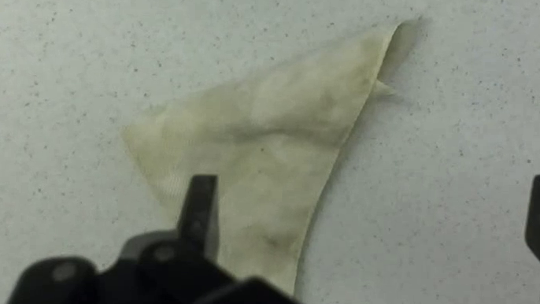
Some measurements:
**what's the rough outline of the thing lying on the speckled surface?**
roughly a triangle

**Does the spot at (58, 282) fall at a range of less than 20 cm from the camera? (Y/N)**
Y.

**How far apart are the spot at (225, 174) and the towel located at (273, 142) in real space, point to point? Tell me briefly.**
4.3 cm or so.

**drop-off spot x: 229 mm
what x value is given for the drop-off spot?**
the drop-off spot's x is 229 mm.

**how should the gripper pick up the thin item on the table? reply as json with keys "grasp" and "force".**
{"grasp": "pinch a raised edge or fold", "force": "gentle"}

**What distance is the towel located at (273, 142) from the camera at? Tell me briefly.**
40.2 cm from the camera.

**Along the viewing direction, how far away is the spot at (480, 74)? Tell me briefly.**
Maybe 39.8 cm.

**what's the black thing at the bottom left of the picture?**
it looks like part of the robot's own gripper.

